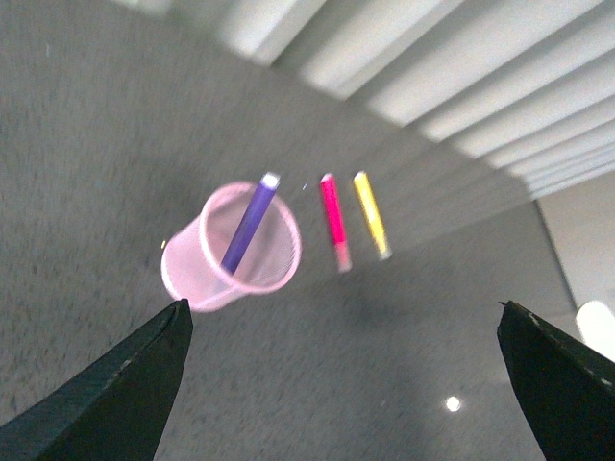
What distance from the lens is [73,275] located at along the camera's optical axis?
30.1cm

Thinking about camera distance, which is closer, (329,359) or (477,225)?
(329,359)

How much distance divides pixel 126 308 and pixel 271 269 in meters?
0.12

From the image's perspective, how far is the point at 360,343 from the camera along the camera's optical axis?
0.47 metres

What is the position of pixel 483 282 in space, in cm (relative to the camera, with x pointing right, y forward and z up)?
(33.9, 73.5, -9.0)

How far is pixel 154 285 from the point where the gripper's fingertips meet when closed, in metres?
0.28

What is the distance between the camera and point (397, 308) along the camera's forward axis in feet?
1.78

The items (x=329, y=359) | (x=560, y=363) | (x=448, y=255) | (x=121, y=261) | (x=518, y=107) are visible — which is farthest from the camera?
(x=518, y=107)

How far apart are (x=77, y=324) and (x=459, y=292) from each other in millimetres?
581

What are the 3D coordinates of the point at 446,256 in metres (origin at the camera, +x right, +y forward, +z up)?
(0.249, 0.687, -0.037)

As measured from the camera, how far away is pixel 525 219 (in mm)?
1038

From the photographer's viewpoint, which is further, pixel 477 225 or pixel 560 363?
pixel 477 225

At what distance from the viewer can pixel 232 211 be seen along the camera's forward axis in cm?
31.5

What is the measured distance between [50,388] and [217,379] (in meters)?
0.13

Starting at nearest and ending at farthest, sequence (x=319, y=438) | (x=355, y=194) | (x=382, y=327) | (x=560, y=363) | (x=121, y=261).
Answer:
(x=560, y=363) < (x=121, y=261) < (x=319, y=438) < (x=382, y=327) < (x=355, y=194)

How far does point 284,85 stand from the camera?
23.29 inches

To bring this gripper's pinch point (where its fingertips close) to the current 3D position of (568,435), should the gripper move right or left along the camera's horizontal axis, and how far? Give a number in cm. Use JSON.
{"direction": "right", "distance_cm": 4.4}

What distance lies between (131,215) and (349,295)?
27.4 cm

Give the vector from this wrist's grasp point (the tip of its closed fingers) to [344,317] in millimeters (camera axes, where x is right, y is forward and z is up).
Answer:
(36, 370, -78)

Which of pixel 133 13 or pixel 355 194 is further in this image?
pixel 355 194

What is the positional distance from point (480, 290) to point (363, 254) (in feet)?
1.01

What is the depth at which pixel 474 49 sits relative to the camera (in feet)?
2.00

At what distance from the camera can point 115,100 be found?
388 millimetres

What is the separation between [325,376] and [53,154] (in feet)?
1.11

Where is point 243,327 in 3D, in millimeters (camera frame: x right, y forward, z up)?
(-63, 378, -90)

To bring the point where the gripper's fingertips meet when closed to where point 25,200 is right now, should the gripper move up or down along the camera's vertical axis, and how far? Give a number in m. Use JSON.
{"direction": "up", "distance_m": 0.050}

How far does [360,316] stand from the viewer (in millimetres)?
489
